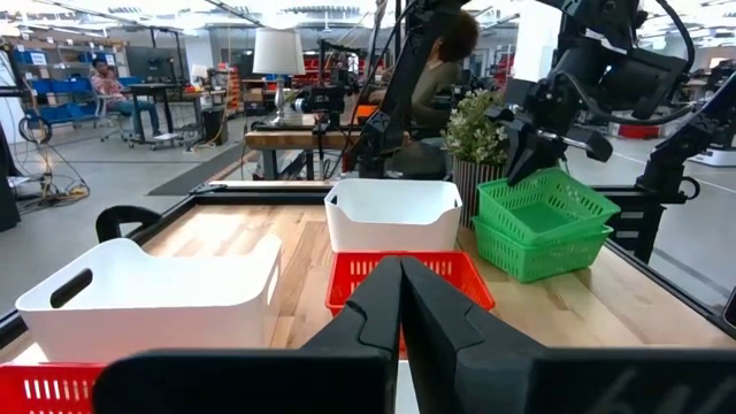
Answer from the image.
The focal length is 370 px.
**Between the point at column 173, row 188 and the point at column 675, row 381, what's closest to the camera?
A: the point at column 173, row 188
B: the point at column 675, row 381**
B

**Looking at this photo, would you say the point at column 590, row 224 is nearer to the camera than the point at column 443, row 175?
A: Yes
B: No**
A

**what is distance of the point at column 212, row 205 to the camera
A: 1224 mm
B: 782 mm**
B

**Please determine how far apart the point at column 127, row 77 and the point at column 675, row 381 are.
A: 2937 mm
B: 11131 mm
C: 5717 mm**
C

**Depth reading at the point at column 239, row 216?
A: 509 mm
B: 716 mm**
B

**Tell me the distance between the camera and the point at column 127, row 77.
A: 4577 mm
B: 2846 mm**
A

